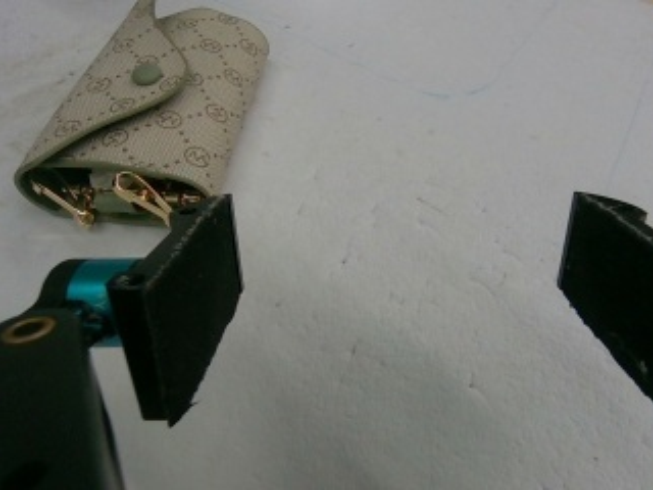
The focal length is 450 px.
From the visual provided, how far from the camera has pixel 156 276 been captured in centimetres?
7.5

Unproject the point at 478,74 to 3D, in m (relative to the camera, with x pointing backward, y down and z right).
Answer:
(-0.229, -0.091, 0.081)

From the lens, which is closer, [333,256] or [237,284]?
[237,284]

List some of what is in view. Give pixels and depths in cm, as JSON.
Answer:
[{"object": "key pouch", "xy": [152, 113], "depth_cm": 16.1}]

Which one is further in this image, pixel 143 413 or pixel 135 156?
pixel 135 156

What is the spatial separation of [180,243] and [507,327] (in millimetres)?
110

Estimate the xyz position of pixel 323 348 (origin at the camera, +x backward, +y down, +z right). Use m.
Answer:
(-0.139, 0.032, -0.001)

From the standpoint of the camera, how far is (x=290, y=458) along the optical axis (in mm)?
120

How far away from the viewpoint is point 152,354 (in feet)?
0.242

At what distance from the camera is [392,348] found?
0.139 metres

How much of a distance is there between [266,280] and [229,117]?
67 mm

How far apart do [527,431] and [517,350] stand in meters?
0.025

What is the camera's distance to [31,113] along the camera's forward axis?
0.193 meters

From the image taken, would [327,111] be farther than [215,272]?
Yes

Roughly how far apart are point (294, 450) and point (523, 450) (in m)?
0.065

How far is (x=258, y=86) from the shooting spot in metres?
0.213

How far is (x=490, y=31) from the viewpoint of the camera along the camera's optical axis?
0.841 ft

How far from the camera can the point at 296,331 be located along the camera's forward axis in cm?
14.2
